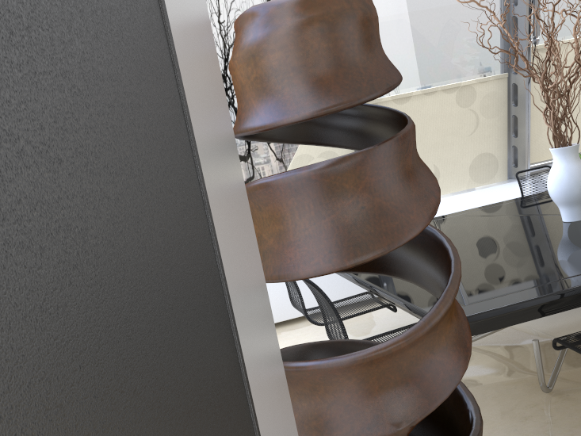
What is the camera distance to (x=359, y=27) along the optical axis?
144 cm

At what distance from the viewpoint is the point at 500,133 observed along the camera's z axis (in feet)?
21.7

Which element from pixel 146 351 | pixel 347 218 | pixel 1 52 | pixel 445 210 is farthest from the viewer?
pixel 445 210

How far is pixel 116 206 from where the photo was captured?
0.33m

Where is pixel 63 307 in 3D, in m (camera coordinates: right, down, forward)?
(-0.08, 0.03, 0.25)

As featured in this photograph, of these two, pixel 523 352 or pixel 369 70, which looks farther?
pixel 523 352

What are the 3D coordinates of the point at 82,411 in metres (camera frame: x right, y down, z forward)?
(-0.07, 0.07, 0.25)

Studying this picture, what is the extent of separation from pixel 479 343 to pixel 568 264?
62.2 inches

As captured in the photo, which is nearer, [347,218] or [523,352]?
[347,218]

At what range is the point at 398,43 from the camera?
6131mm

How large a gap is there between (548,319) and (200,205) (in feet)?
9.65

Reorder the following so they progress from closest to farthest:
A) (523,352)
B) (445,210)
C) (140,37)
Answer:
1. (140,37)
2. (523,352)
3. (445,210)

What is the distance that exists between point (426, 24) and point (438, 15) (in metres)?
0.13

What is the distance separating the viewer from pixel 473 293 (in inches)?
116

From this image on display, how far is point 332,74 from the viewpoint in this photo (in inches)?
55.5

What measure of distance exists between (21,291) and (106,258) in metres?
0.08

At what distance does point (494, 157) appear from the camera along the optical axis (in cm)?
670

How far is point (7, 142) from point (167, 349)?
0.55 ft

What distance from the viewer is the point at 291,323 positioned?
6.03 meters

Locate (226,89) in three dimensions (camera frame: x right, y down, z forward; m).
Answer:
(-0.53, -1.07, 5.89)

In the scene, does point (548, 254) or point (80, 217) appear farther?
point (548, 254)

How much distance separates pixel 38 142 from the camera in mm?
258

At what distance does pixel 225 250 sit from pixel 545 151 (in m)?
6.64
